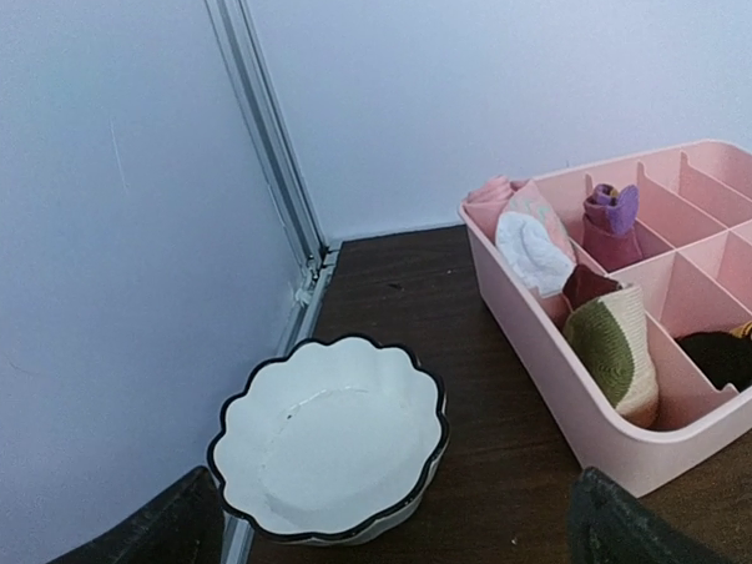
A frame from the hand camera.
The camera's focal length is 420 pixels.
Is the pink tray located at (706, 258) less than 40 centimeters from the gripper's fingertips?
Yes.
